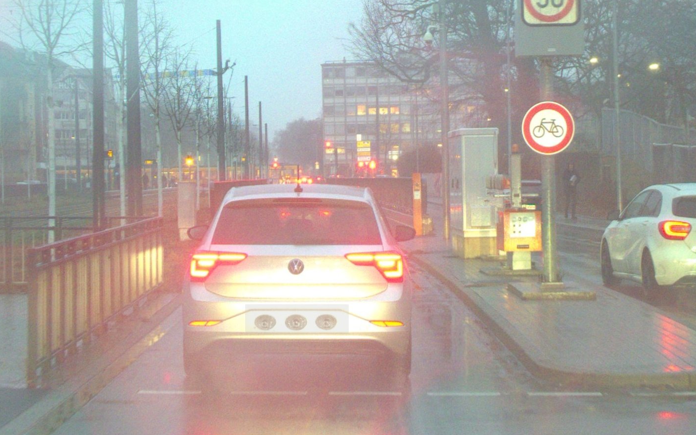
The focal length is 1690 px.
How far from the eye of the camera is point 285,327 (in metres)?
11.6

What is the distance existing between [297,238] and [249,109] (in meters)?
0.94

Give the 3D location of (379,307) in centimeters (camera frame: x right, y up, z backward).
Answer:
(22, -62, -1172)

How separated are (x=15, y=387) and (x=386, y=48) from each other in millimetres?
8388

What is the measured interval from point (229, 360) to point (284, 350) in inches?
15.4

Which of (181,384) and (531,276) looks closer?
(181,384)

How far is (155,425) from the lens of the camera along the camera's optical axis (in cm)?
1140

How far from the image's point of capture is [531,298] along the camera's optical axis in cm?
1909

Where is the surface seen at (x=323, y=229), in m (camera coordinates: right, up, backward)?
(-0.17, -0.08, -11.65)

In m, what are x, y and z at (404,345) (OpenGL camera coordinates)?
(0.39, -0.88, -11.61)

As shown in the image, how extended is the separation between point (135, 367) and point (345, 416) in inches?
57.9

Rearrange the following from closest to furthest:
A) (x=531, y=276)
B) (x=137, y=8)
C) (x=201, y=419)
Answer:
(x=201, y=419) < (x=531, y=276) < (x=137, y=8)

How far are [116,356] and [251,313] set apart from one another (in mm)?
2790

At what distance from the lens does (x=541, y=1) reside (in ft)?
61.9

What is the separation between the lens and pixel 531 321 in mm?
19042

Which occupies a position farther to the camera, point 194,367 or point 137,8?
point 137,8

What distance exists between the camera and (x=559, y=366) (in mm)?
12537

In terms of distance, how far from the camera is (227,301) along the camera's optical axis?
38.3 ft

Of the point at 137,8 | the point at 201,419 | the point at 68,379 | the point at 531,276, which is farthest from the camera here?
the point at 137,8

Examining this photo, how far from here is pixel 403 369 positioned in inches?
456

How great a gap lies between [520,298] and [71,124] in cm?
832

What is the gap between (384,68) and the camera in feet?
63.0

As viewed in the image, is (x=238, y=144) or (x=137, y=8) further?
(x=137, y=8)
